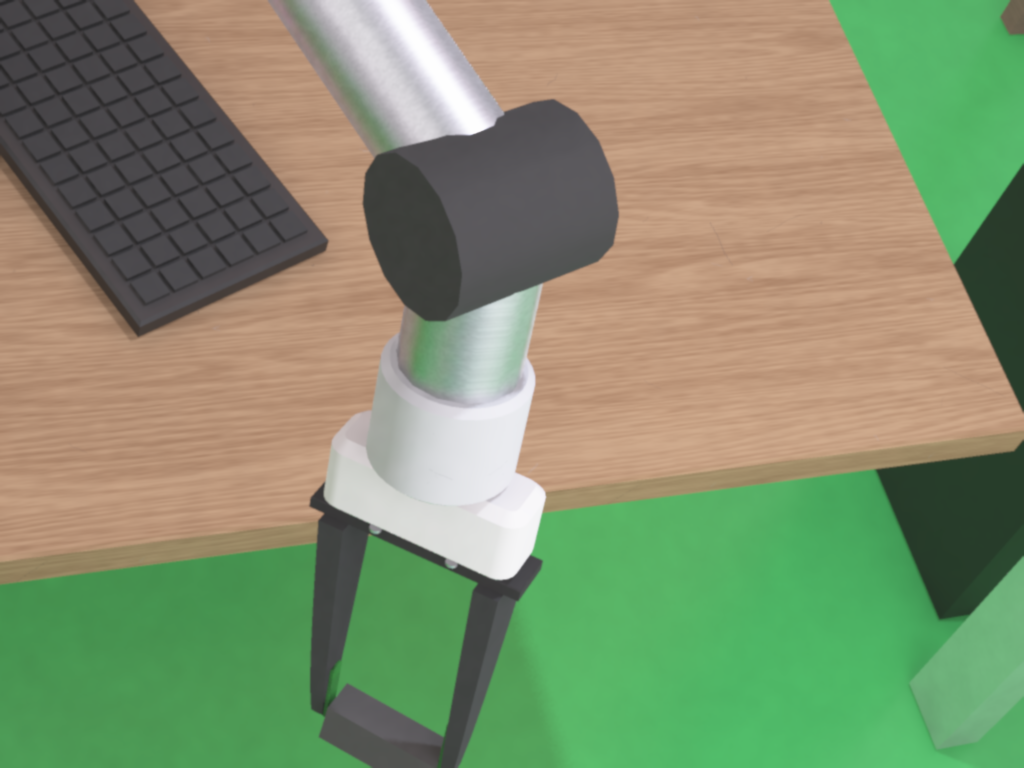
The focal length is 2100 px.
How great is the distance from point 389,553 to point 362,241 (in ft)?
2.91

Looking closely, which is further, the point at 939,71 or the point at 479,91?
the point at 939,71

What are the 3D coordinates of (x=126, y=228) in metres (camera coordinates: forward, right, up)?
(1.192, -0.219, 0.088)

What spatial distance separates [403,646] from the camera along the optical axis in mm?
2044

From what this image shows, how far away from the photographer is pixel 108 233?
118.5 cm

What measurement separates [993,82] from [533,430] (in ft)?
5.51

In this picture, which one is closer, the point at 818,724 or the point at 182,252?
the point at 182,252

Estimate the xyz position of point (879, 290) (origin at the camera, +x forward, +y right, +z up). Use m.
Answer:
(1.329, 0.233, 0.059)

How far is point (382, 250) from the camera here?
0.75 m

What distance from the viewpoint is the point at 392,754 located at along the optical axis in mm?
903

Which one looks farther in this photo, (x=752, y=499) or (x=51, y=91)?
(x=752, y=499)

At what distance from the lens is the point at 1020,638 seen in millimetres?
1963

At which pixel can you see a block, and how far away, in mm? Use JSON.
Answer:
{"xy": [378, 733], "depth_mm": 902}

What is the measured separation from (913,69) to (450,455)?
2.03m

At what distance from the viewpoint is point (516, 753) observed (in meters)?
2.01

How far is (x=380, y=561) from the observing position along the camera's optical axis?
82.30 inches

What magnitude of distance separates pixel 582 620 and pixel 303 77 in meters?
0.93

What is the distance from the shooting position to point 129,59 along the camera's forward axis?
126.1 centimetres
